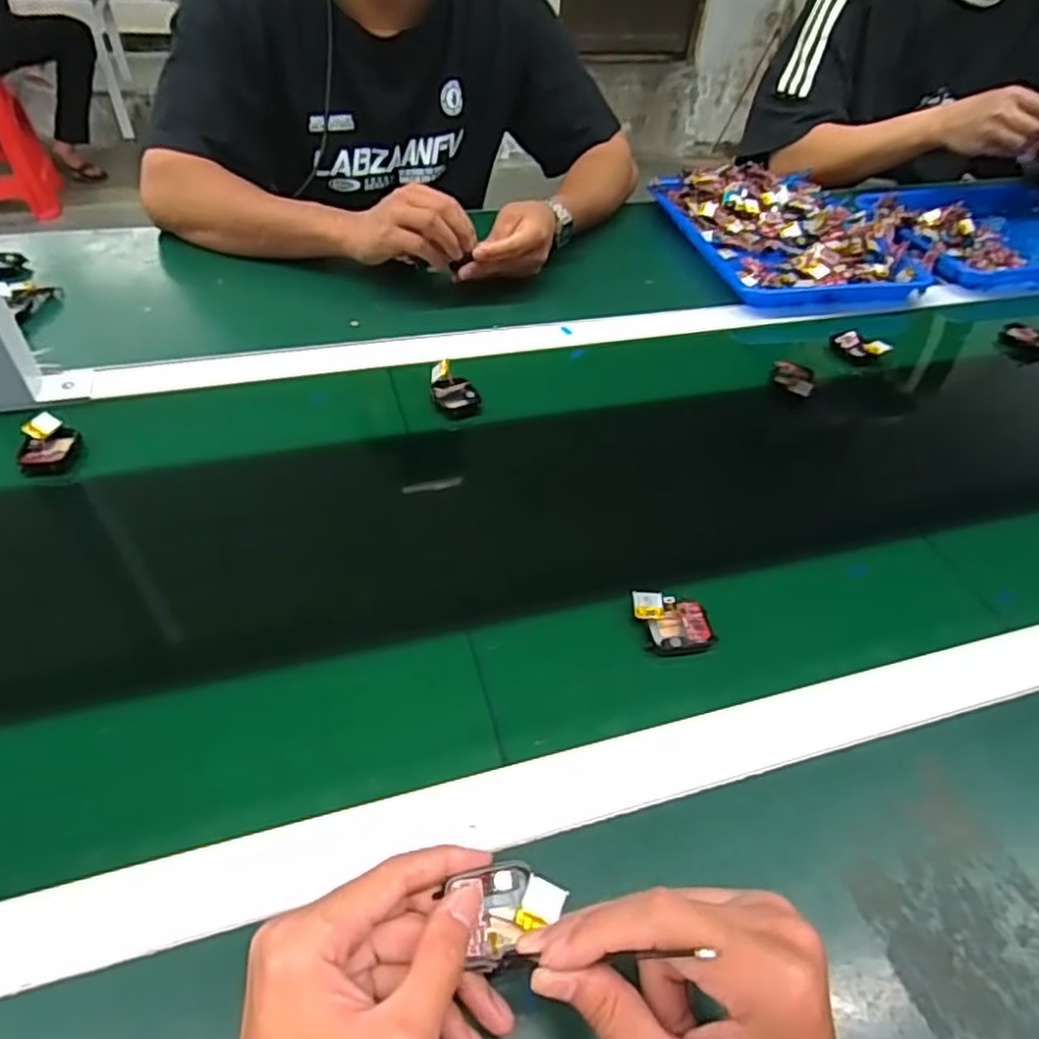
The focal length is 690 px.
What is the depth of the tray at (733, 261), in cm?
88.3
